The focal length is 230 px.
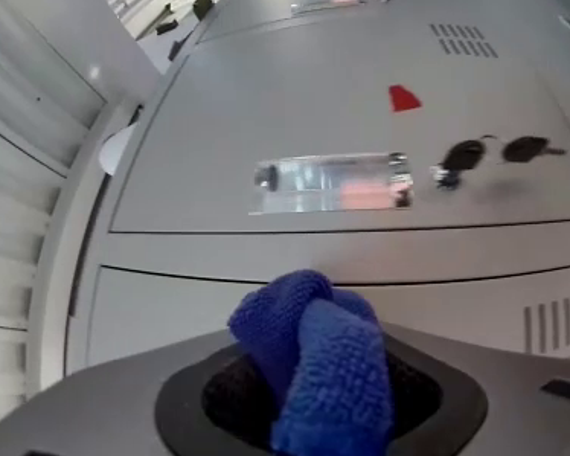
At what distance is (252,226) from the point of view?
6.00 inches

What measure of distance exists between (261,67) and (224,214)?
0.542 feet

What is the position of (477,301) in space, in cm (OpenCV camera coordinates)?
(10.4, 4.3, 9.8)

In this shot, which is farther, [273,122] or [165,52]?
[165,52]

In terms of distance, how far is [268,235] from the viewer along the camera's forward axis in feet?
0.48

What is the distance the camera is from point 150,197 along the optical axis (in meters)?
0.19

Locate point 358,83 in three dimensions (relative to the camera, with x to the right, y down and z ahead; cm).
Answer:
(6.1, -12.4, 16.8)

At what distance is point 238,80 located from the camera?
213mm

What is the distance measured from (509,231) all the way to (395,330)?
97mm

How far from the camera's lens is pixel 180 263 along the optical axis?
0.16m

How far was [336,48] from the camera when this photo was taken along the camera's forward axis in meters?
0.19

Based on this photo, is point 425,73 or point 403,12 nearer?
point 425,73

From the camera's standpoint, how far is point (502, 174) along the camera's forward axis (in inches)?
4.40

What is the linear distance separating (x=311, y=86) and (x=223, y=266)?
0.543 feet

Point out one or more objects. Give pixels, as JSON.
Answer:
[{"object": "bunched blue terry cloth", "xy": [313, 380]}]

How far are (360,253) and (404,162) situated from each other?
0.227 feet

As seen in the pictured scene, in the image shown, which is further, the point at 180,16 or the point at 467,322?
the point at 180,16

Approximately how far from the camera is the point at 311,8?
236 millimetres
